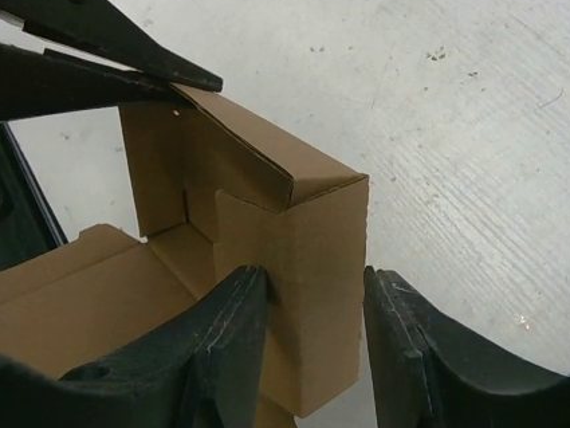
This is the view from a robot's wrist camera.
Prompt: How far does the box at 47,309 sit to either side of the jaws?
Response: left 4.2 in

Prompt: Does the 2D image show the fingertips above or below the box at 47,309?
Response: above

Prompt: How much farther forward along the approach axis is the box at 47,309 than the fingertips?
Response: 0.8 in

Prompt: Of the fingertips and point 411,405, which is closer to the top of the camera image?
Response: the fingertips

